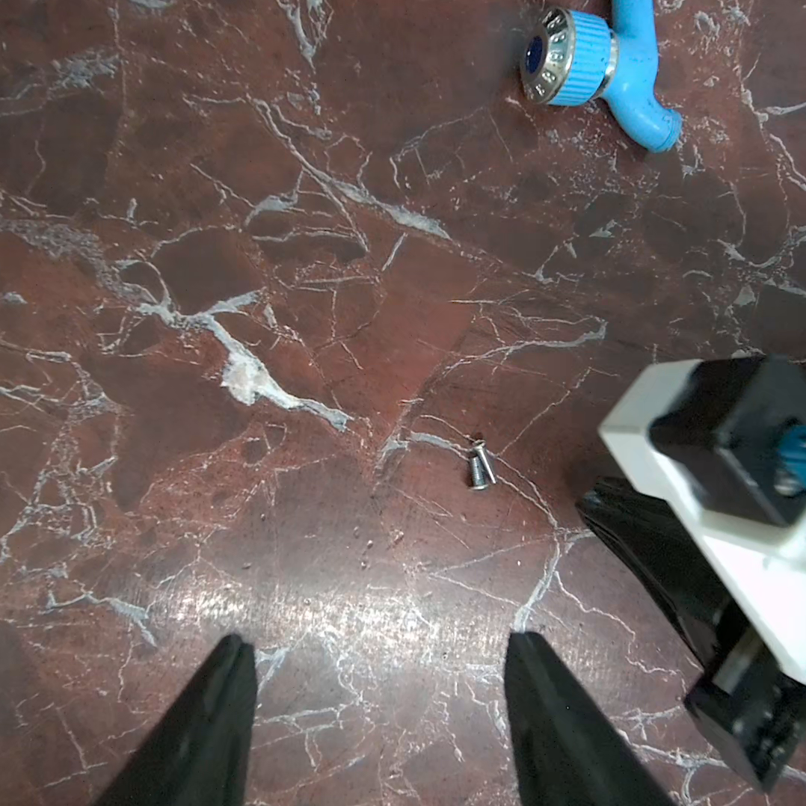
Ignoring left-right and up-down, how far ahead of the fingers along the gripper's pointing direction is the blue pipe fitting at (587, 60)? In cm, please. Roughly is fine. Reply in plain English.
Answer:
The along-axis distance from the fingertips to the blue pipe fitting at (587, 60) works out to 21 centimetres.
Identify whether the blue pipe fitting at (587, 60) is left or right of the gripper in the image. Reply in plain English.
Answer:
With respect to the fingers, the blue pipe fitting at (587, 60) is located on the right.
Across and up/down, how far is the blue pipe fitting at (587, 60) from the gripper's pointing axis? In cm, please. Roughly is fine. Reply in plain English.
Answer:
The sideways and vertical offset from the gripper's axis to the blue pipe fitting at (587, 60) is 10 centimetres to the right and 10 centimetres up.
